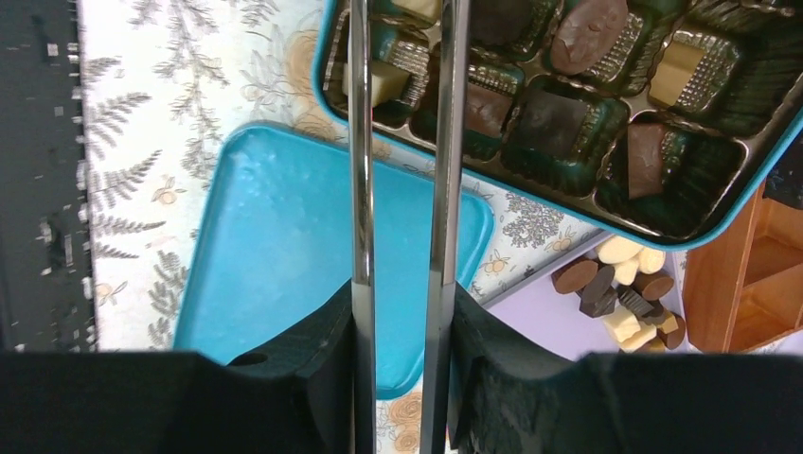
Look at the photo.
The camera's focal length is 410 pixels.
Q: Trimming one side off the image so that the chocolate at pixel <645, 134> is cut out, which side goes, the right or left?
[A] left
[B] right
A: B
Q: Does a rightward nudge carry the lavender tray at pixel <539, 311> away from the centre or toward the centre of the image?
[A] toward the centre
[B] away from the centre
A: B
